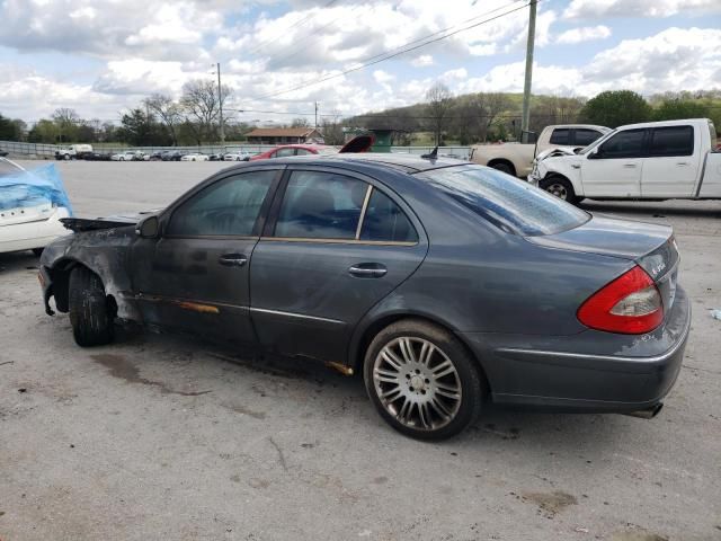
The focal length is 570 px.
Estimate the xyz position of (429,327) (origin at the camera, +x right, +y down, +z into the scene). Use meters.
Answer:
(0.36, 0.29, 2.96)

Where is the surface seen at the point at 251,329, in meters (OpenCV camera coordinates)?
(-0.69, 0.38, 3.63)

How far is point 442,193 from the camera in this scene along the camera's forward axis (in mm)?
3102

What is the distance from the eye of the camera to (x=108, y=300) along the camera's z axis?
4535 mm

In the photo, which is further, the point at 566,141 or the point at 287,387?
the point at 566,141

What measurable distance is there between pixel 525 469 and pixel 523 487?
6.4 inches

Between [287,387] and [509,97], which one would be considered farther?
[509,97]

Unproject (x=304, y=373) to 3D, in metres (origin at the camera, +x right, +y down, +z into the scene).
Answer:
(-0.40, 0.74, 4.08)

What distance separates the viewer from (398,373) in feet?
10.2

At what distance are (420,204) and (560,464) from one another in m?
1.52

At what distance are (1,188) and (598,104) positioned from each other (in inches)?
2187

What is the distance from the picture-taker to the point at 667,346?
2.64 metres

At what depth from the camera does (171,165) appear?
43.0 m

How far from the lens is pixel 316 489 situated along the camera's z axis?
8.98 feet

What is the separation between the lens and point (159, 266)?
13.2 ft

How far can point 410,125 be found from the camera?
65500 mm

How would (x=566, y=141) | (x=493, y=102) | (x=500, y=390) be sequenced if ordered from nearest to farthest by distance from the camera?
(x=500, y=390)
(x=566, y=141)
(x=493, y=102)

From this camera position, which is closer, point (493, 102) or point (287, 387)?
point (287, 387)

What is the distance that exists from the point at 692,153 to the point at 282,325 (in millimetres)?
10045

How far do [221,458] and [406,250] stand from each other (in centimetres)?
147

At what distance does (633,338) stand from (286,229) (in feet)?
6.59

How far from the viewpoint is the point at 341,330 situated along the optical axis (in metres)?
3.24

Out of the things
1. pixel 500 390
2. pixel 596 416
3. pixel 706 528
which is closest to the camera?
pixel 706 528
